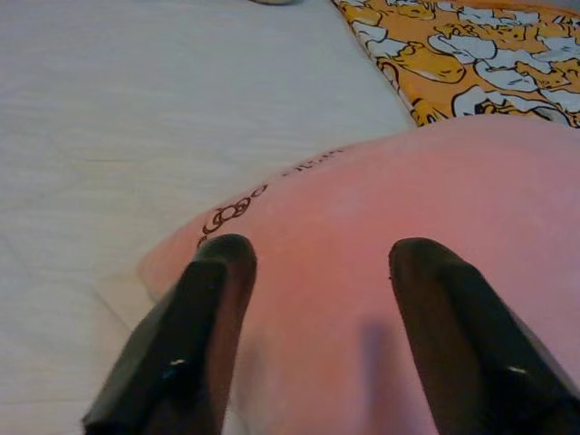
From the camera, how far is the surface at (130, 90)?
About 20.0 inches from the camera.
Calculate the distance from the surface at (252, 62) to the surface at (43, 352).
The distance is about 20.3 inches.
From where this photo was taken, how far away is the surface at (252, 62)?
Maybe 24.3 inches.
Report the depth value at the surface at (175, 238).
10.9 inches.
What is the distance between the camera and the surface at (43, 352)?
Roughly 9.9 inches.
Which one is closer to the lens, the surface at (444, 118) or the surface at (276, 206), in this image?
The surface at (276, 206) is nearer the lens.
Give the 3D distance separating the surface at (130, 90) and the surface at (421, 372).
Somewhere around 21.1 inches.
